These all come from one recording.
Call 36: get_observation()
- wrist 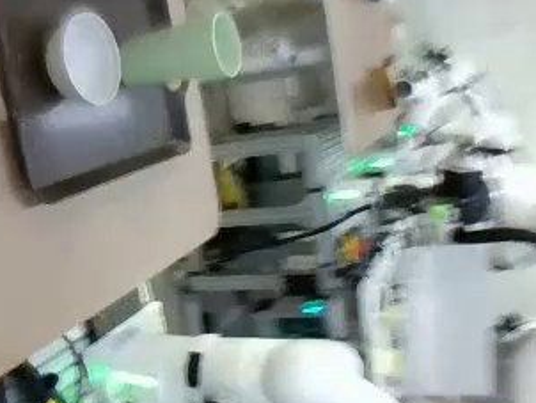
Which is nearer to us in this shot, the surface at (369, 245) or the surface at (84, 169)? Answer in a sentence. Between the surface at (369, 245) and the surface at (84, 169), the one more in the foreground is the surface at (84, 169).
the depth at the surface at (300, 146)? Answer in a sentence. Along the camera's viewing axis, the surface at (300, 146) is 240.2 cm out.
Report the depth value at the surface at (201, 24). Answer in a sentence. The distance from the camera to the surface at (201, 24) is 80.1 cm.
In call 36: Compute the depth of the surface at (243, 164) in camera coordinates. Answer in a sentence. Measured from the camera, the surface at (243, 164) is 303.4 cm away.
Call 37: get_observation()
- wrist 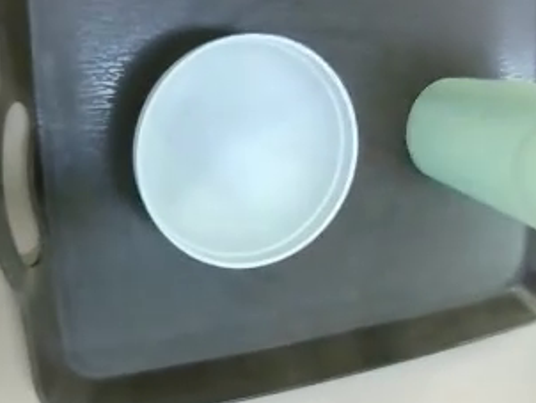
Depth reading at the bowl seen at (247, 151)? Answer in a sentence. Along the camera's viewing axis, the bowl seen at (247, 151) is 34.8 cm out.
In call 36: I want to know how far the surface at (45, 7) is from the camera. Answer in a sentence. The camera sees the surface at (45, 7) at a depth of 72.9 cm.
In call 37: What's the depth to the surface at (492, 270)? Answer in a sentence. The surface at (492, 270) is at a depth of 46.7 cm.
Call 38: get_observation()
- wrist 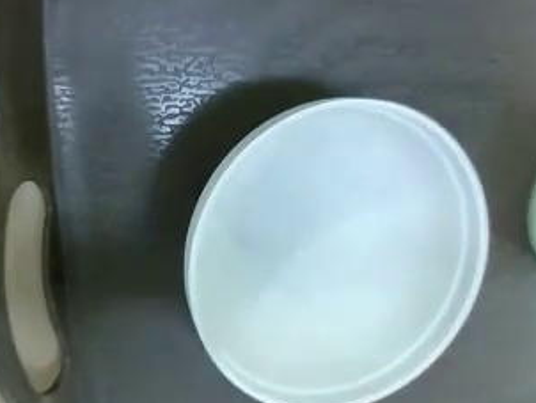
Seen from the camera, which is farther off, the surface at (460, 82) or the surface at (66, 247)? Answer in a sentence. Ranking the surface at (460, 82) and the surface at (66, 247) by depth, the farther comes out as the surface at (460, 82).
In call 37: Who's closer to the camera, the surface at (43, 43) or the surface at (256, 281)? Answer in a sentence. In the depth comparison of the surface at (43, 43) and the surface at (256, 281), the closer one is the surface at (43, 43).
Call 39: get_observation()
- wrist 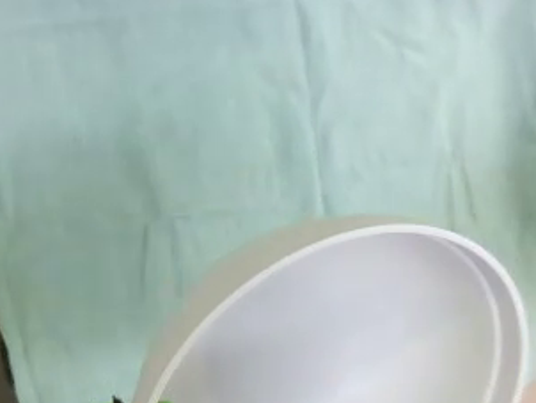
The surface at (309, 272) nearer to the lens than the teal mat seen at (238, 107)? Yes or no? yes
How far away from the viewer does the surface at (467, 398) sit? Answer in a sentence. From the lens, the surface at (467, 398) is about 17.7 cm away.
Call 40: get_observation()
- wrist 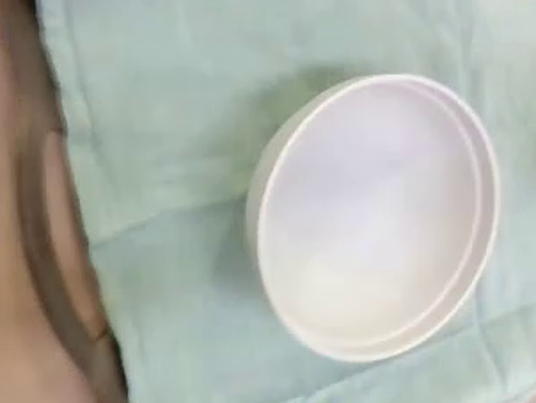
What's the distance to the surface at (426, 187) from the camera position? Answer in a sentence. The z-distance from the camera to the surface at (426, 187) is 27.6 cm.
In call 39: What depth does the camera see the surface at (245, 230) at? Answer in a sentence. Relative to the camera, the surface at (245, 230) sits at a depth of 35.7 cm.
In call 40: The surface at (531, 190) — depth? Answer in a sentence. The scene depth at the surface at (531, 190) is 35.0 cm.
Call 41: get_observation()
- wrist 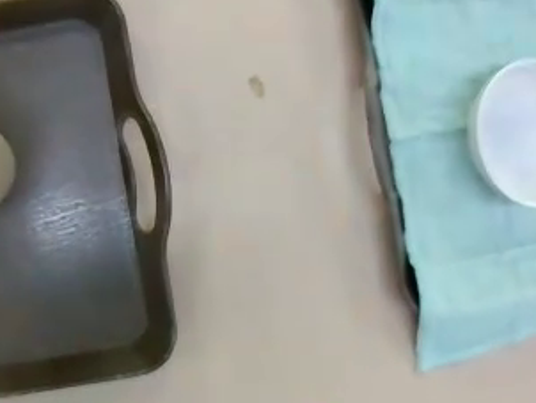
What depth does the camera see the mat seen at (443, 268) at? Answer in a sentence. The depth of the mat seen at (443, 268) is 49.8 cm.
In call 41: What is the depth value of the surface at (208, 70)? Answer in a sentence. The surface at (208, 70) is at a depth of 47.8 cm.
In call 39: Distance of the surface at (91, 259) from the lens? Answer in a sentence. As far as I can tell, the surface at (91, 259) is 32.7 cm from the camera.
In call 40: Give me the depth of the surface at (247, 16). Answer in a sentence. The scene depth at the surface at (247, 16) is 25.5 cm.
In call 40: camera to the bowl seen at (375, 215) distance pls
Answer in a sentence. The scene depth at the bowl seen at (375, 215) is 28.2 cm.
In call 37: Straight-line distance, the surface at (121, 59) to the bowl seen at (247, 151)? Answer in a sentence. The distance of the surface at (121, 59) from the bowl seen at (247, 151) is about 8.4 cm.
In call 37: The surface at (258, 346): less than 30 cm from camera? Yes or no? no
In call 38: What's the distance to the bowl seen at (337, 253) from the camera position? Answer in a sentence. The bowl seen at (337, 253) sits 26.6 cm from the camera.
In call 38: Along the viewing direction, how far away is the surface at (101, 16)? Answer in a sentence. As far as I can tell, the surface at (101, 16) is 22.6 cm from the camera.
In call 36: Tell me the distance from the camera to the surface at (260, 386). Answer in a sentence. The surface at (260, 386) lies at roughly 93.6 cm from the camera.
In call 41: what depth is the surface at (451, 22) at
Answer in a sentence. From where the picture was taken, the surface at (451, 22) is about 50.4 cm away.
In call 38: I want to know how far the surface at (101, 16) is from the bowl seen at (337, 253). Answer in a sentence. The distance of the surface at (101, 16) from the bowl seen at (337, 253) is about 13.3 cm.
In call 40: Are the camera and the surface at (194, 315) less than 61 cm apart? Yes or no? yes
